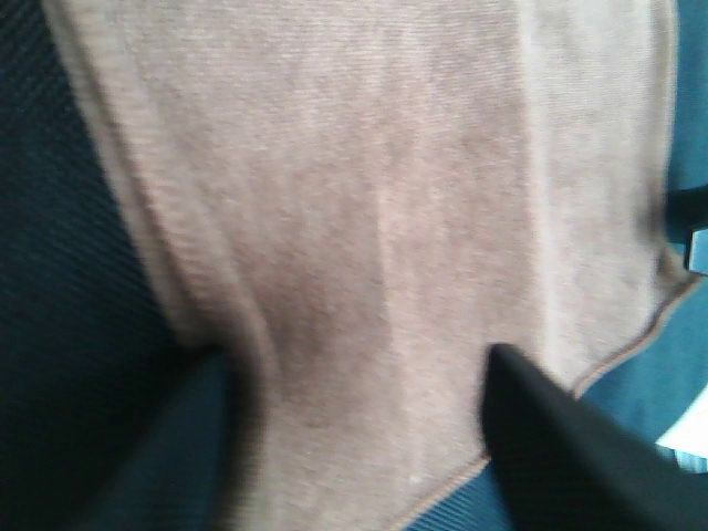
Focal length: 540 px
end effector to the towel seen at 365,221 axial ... 0.033 m
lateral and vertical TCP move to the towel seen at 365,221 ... right by 0.004 m, up by 0.027 m
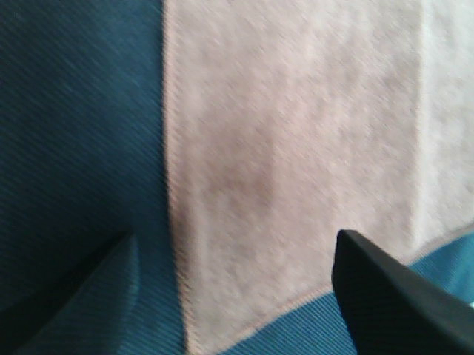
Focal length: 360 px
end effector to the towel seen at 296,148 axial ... 0.055 m
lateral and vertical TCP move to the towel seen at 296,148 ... right by 0.028 m, up by 0.019 m
